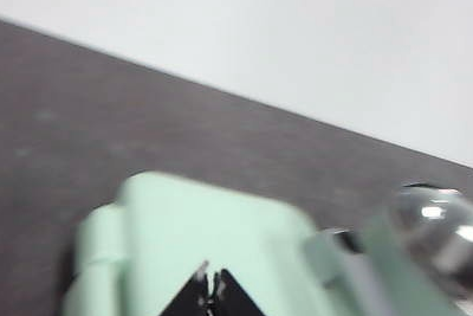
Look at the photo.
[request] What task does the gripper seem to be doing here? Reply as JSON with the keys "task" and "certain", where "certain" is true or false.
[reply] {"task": "approaching or working near a pale green object", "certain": false}
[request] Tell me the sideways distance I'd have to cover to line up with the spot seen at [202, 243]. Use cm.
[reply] 0.7cm left
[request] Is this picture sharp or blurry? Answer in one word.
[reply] Blurry
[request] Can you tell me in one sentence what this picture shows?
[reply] A blurry close-up shows a pale green object with a shiny, rounded silvery part beside it on a dark grey-brown surface, with a white area behind and the dark tips of a gripper at the bottom edge.
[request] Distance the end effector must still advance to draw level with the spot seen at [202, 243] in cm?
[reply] ~21.2cm
